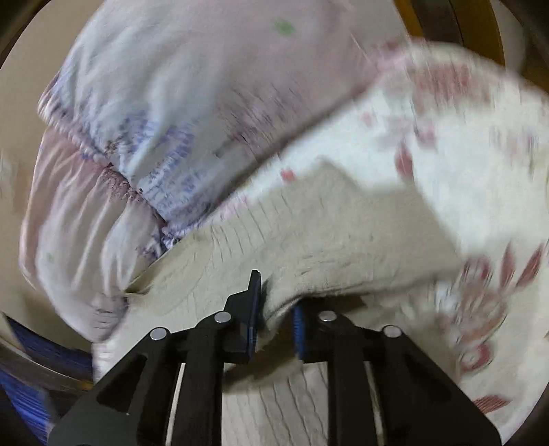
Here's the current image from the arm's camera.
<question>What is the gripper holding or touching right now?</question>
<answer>A pale beige-green cloth</answer>
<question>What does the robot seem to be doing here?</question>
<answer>It seems to be handling a piece of laundry on a bed, perhaps to fold or move it.</answer>
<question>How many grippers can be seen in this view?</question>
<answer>There is one gripper in view.</answer>
<question>What is the Euclidean distance between the floral bed at pixel <446, 144> and the surface at <359, 121>, in cm? Format: JSON</question>
<answer>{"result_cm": 10.4}</answer>
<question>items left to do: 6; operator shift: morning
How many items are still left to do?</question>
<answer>6 items</answer>
